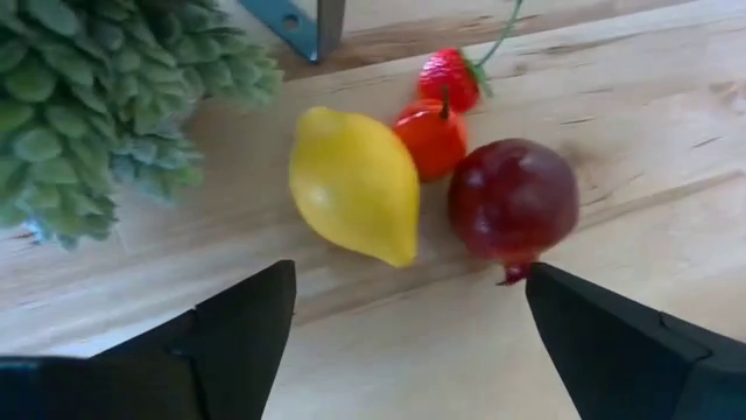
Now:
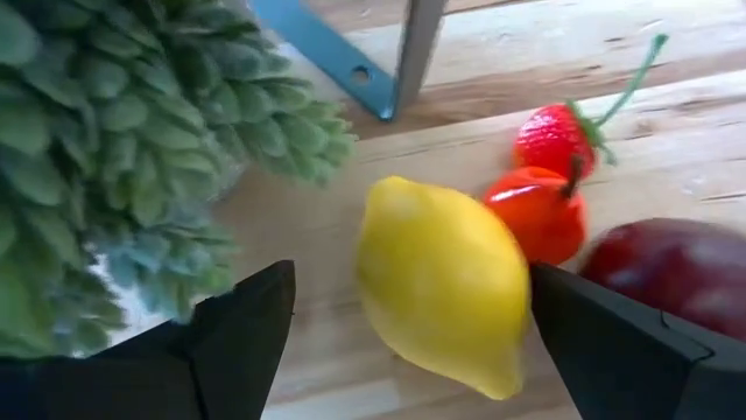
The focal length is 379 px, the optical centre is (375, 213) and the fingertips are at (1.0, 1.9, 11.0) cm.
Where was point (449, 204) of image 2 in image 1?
[358, 126]
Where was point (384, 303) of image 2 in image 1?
[315, 202]
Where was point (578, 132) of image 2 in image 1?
[463, 70]
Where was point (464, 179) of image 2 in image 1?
[378, 110]
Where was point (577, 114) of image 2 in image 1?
[463, 56]
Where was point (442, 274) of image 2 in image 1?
[353, 177]
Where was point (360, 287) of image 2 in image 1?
[296, 193]
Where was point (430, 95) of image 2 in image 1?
[351, 40]
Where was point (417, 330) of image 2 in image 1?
[340, 220]
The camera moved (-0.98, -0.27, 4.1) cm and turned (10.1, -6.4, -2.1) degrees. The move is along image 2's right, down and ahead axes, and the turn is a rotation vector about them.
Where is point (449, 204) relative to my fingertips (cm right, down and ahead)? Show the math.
Match in image 1: (358, 126)
Lens distortion: small
With the camera's turn undone = (358, 126) rotated by (-10.1, 6.4, 2.1) degrees = (402, 194)
Disparity in x = 402 - 449 = -47 px
Pixels from centre = 402 - 375 = 27 px
Depth = (focal length · move right - pixels from centre · move ahead) / disparity = (379 · (-0.98) - 27 · 4.1) / (-47) = (-371.42 - 110.7) / (-47) = -482.12 / (-47) = 10.3 cm
Right of the camera = (x - centre x) · depth / focal length = (449 - 375) · 10.3 / 379 = 2.0 cm
Down from the camera = (y - centre y) · depth / focal length = (204 - 213) · 10.3 / 379 = -0.2 cm
From the fingertips = (right, down, depth) - fingertips = (2.0, -0.2, 10.3) - (1.0, 1.9, 11.0) = (1.0, -2.1, -0.7) cm
If I closed now, would that point be between the fingertips? no
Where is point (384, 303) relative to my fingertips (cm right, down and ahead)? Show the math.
Match in image 1: (315, 202)
Lens distortion: small
With the camera's turn undone = (315, 202) rotated by (-10.1, 6.4, 2.1) degrees = (357, 268)
Disparity in y = 268 - 303 = -35 px
Pixels from centre = 268 - 213 = 55 px
Depth = (focal length · move down - pixels from centre · move ahead) / disparity = (379 · (-0.27) - 55 · 4.1) / (-35) = (-102.33 - 225.5) / (-35) = -327.83 / (-35) = 9.4 cm
Right of the camera = (x - centre x) · depth / focal length = (384 - 375) · 9.4 / 379 = 0.2 cm
Down from the camera = (y - centre y) · depth / focal length = (303 - 213) · 9.4 / 379 = 2.2 cm
From the fingertips = (right, down, depth) - fingertips = (0.2, 2.2, 9.4) - (1.0, 1.9, 11.0) = (-0.8, 0.3, -1.6) cm
If I closed now, would that point be between the fingertips? yes
